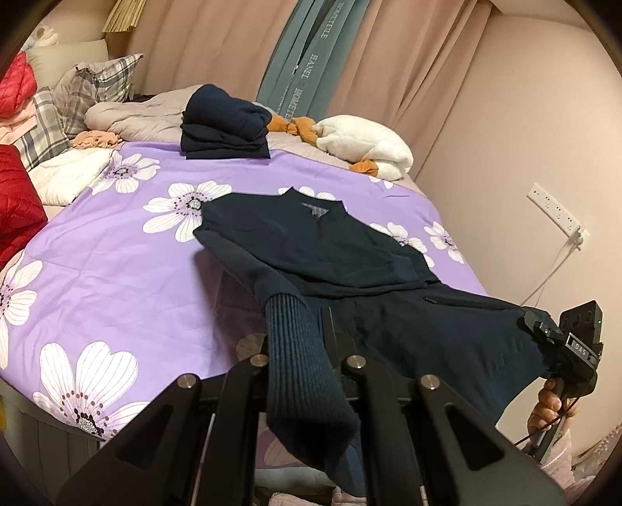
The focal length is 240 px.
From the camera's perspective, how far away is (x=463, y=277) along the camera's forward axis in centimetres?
68.6

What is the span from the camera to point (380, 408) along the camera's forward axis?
0.05 metres

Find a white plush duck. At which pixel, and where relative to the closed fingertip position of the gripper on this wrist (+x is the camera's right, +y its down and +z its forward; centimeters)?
[365, 143], offset (22.5, -49.5, 77.6)

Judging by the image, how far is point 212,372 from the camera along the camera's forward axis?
25.3 cm

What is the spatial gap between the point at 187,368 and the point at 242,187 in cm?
50.2

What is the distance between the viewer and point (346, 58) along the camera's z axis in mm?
1077

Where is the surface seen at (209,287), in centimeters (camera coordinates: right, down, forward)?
(-16.1, 5.3, 34.9)

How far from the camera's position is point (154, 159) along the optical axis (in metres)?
0.58

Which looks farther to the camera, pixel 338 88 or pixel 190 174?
pixel 338 88

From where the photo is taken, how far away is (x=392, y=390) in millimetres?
60

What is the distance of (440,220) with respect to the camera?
3.188 feet

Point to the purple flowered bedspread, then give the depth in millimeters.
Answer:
(109, 249), 312 millimeters

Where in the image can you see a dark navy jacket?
[334,249]

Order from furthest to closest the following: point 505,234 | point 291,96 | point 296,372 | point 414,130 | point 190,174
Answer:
point 414,130
point 291,96
point 505,234
point 190,174
point 296,372

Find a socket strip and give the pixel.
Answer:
(556, 210)

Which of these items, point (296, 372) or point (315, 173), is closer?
point (296, 372)

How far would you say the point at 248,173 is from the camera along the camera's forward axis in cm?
70.1

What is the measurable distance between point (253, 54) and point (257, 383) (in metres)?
1.56

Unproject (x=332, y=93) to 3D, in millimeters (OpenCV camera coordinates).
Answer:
(126, -997, 1242)

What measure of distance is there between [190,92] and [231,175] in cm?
86.4

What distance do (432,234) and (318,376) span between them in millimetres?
935
